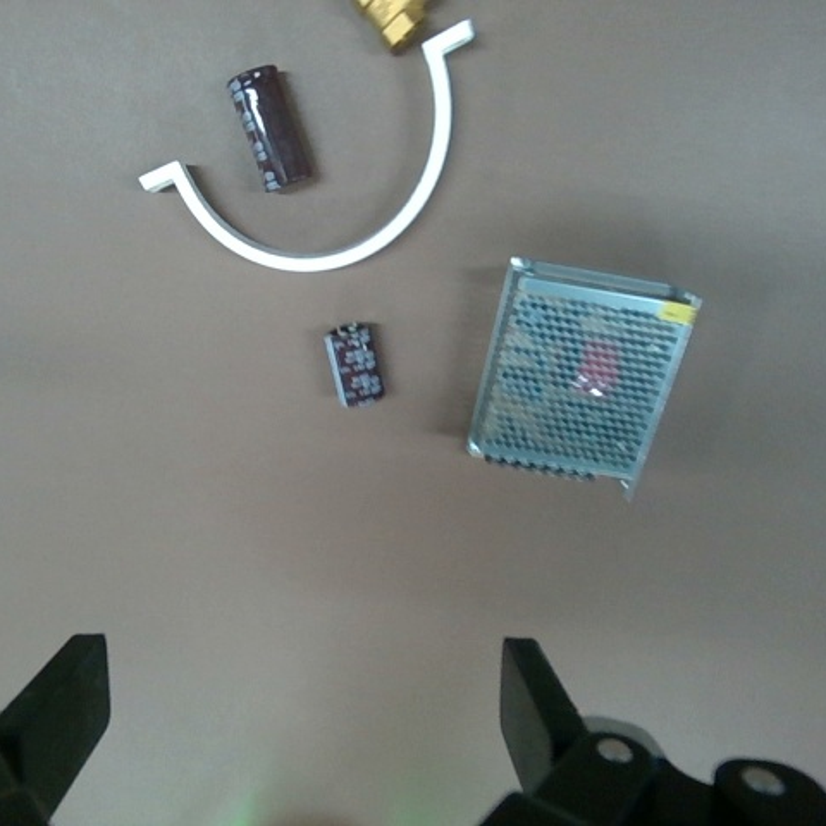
When the small capacitor @ (262, 104) is dragged toward the photo's centre, which side of it trails, left or right?
left
Of the gripper's left or right sides in the wrist camera view, which one has the white curved clip @ (437, 47)?
right
To help a person at the camera spot the small capacitor @ (262, 104), should I tell them it's right or left of the white curved clip @ (437, 47)?
left
